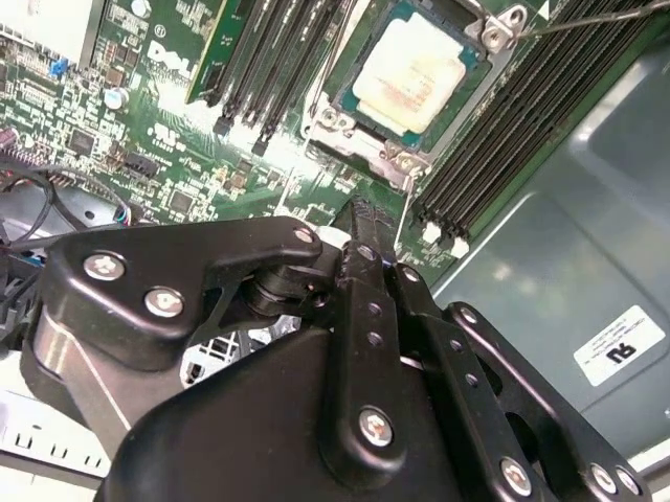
What's nearer the camera in this picture, the silver cpu cover at (337,117) or the spot at (157,339)?
Answer:
the spot at (157,339)
Pick the nearer of the spot at (396,366) and the spot at (593,89).
Answer:
the spot at (396,366)
I'm wondering how far the spot at (396,366) is from the spot at (36,453). Give it in inches.
Answer:
10.2 inches
please estimate depth for the spot at (36,453)
Give it in inches.
Answer:
9.3 inches
